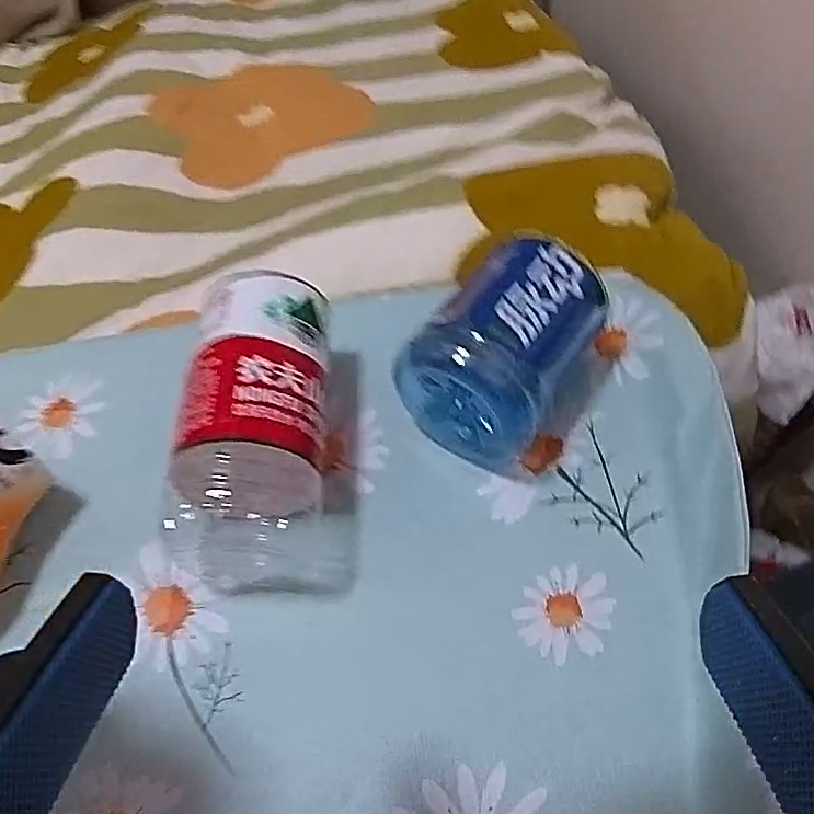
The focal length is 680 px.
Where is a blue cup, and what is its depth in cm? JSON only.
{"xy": [502, 346], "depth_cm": 25.9}
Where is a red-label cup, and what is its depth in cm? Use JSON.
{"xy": [262, 428], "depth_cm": 24.6}
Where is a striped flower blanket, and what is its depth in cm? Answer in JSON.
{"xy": [216, 127], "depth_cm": 79.6}
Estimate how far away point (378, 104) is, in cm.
80.0
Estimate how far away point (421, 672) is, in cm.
24.4
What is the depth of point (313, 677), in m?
0.24
